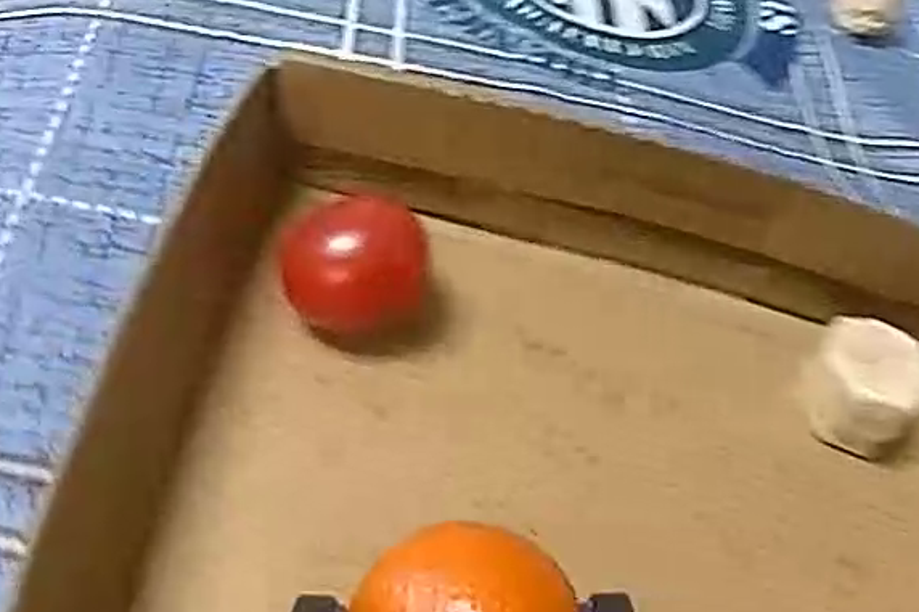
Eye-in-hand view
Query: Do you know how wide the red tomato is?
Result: 3.0 centimetres.
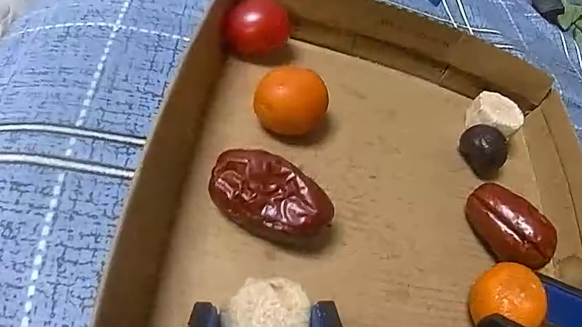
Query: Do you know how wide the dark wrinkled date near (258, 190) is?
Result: 2.7 centimetres.
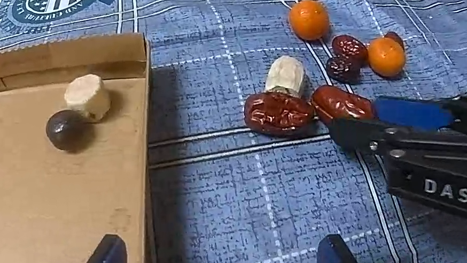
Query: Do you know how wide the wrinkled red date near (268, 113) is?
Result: 2.7 centimetres.
